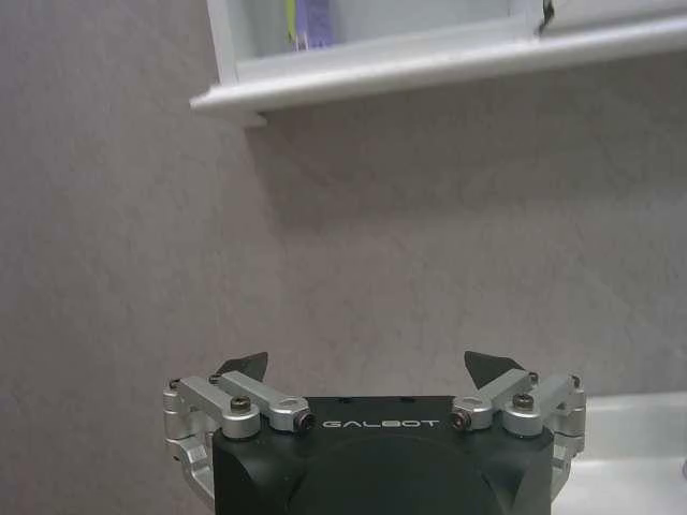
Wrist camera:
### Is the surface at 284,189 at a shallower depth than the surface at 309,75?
No

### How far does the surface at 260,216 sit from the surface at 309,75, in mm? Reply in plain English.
The segment joining the surface at 309,75 and the surface at 260,216 has a length of 194 millimetres.

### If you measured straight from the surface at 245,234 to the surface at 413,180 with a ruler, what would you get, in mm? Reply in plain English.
The real-world distance between the surface at 245,234 and the surface at 413,180 is approximately 212 millimetres.

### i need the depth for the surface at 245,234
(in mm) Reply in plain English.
The camera sees the surface at 245,234 at a depth of 517 millimetres.

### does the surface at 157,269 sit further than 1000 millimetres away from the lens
No

